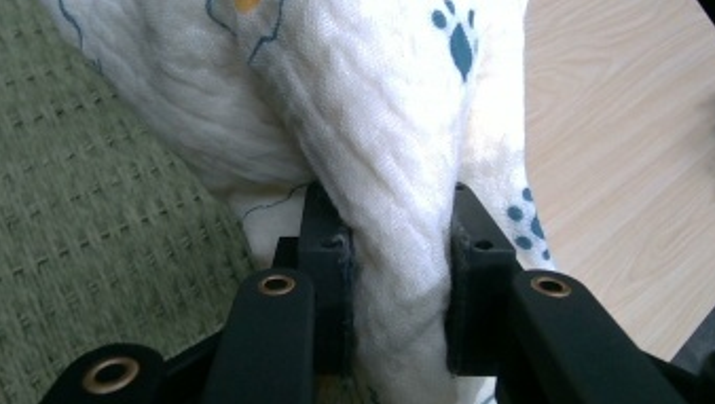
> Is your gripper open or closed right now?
It is partly open, with its jaws closed around some bunched fabric.
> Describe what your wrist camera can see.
Two black gripper jaws with brass-coloured fasteners are pinching a white, crinkled cloth printed with blue paw-like marks. A green textured woven surface is on the left, and a pale wood-grain surface is on the right.
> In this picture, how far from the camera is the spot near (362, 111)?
roughly 7.5 cm
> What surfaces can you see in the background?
Green woven material and light wood grain
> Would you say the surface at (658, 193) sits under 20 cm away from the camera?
no
